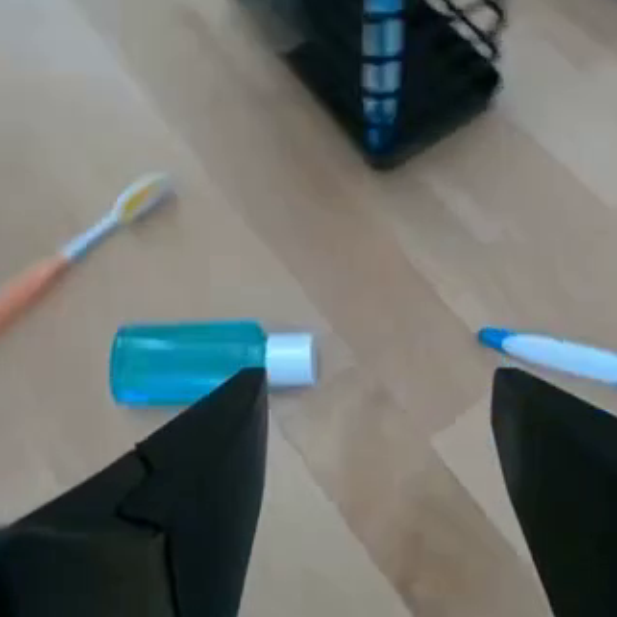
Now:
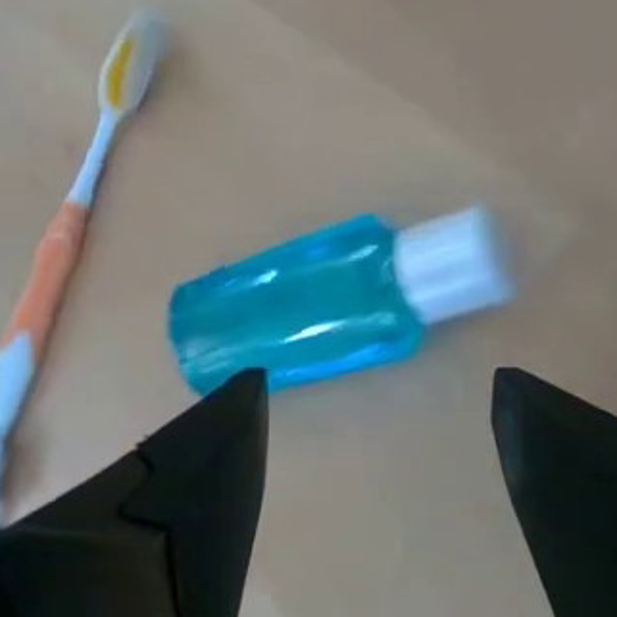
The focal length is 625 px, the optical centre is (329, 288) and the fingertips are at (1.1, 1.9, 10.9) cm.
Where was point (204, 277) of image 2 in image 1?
[146, 325]
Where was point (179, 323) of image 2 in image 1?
[124, 350]
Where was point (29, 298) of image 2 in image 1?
out of view
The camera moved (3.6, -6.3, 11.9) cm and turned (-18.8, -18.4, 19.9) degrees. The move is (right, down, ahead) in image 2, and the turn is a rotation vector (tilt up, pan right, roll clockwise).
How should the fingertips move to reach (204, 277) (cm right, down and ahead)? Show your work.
Match in image 1: (146, 325)
Lens distortion: small
Without the rotation = (146, 325) rotated by (18.8, 18.4, -19.9) degrees = (335, 146)
Parallax in x = 335 - 204 = 131 px
Pixels from centre = 335 - 329 = 6 px
Depth = (focal length * move right - pixels from centre * move ahead) / parallax = (625 * 3.6 - 6 * 11.9) / 131 = (2250 - 71.4) / 131 = 2178.6 / 131 = 16.6 cm
Right of the camera = (x - centre x) * depth / focal length = (204 - 329) * 16.6 / 625 = -3.3 cm
Down from the camera = (y - centre y) * depth / focal length = (277 - 288) * 16.6 / 625 = -0.3 cm
From the fingertips = (right, down, depth) - fingertips = (-3.3, -0.3, 16.6) - (1.1, 1.9, 10.9) = (-4.4, -2.2, 5.7) cm
Between the fingers? no
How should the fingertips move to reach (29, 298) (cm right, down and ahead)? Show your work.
Match in image 1: out of view, so can't triangulate
Depth ≈ 21.4 cm
Right of the camera = (x - centre x) * depth / focal length = (29 - 329) * 21.4 / 625 = -10.3 cm
Down from the camera = (y - centre y) * depth / focal length = (298 - 288) * 21.4 / 625 = 0.3 cm
From the fingertips = (right, down, depth) - fingertips = (-10.3, 0.3, 21.4) - (1.1, 1.9, 10.9) = (-11.4, -1.6, 10.5) cm
Between the fingers? no
